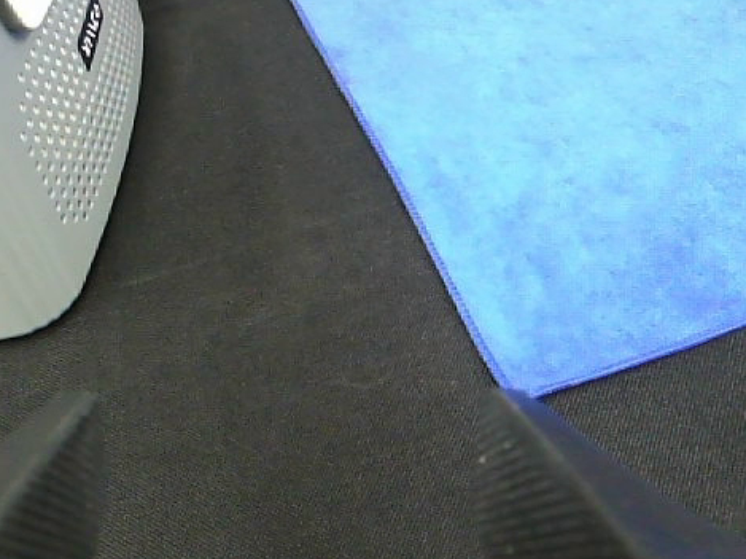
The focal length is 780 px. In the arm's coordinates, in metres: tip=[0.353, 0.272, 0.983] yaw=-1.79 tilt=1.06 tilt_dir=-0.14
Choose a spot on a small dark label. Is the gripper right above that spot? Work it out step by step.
Small dark label: pixel (93, 16)
Spot straight below the gripper: below the picture
Offset right in the picture ~ -0.135 m
Offset up in the picture ~ 0.357 m
Picture right, in the arm's axes = (cos(yaw), sin(yaw)) = (cos(-1.79), sin(-1.79)) = (-0.217, -0.976)
Picture up, in the arm's axes = (-sin(yaw), cos(yaw)) = (0.976, -0.217)
Move = offset right * picture right + offset up * picture up = -0.135 * (-0.217, -0.976) + 0.357 * (0.976, -0.217) = (0.378, 0.054) m
Goal = tip + move = (0.353, 0.272) + (0.378, 0.054) = (0.731, 0.326) m
Distance to move = sqrt(0.378**2 + 0.054**2) = 0.382 m
Lined up (within 0.02 m)? 0.382 >= 0.02, so no
